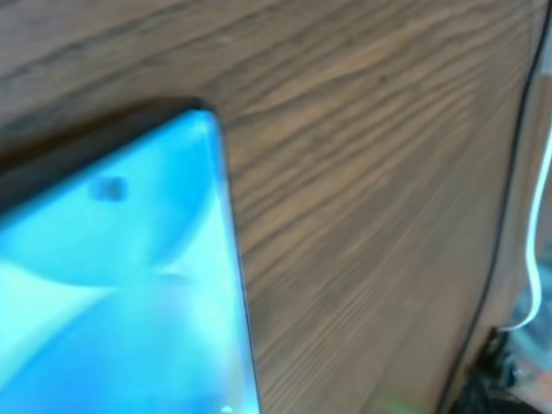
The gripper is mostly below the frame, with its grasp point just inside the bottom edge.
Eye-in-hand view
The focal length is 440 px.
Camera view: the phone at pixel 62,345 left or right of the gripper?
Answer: For the phone at pixel 62,345, it's left.
